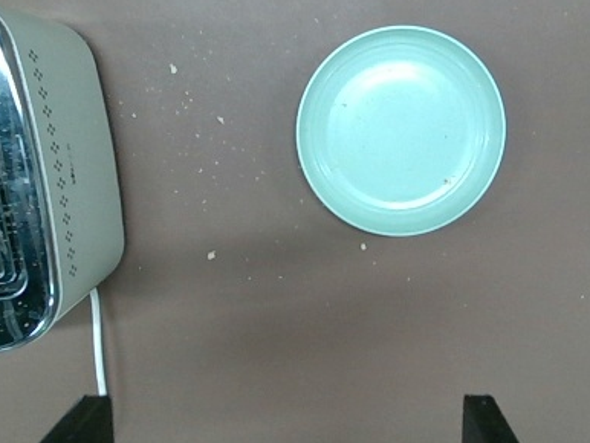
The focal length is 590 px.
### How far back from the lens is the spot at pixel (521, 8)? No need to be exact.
About 55 centimeters.

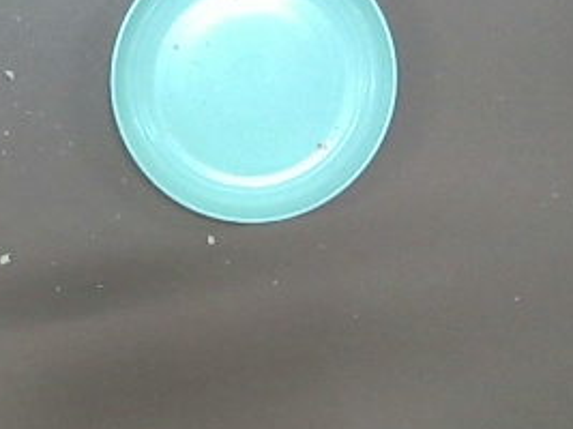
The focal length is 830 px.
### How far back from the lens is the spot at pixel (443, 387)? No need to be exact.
About 66 centimeters.

